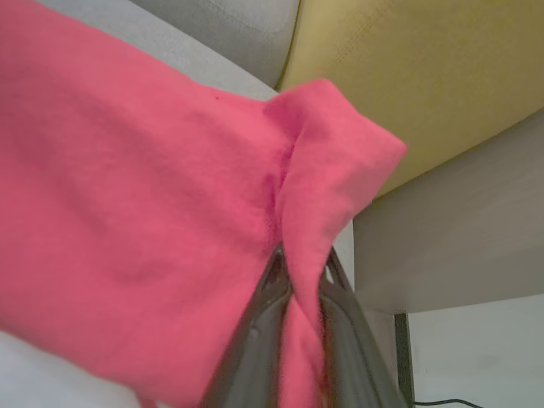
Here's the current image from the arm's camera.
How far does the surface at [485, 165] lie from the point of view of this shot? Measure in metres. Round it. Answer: Roughly 0.42 m.
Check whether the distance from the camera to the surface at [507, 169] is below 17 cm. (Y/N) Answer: N
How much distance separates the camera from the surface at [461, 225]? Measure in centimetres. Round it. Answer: I'd say 42 cm.
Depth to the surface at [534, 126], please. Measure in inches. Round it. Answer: Close to 15 in.
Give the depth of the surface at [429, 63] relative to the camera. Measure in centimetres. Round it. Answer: Looks like 34 cm.
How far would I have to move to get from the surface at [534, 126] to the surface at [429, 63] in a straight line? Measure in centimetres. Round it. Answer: I'd say 20 cm.
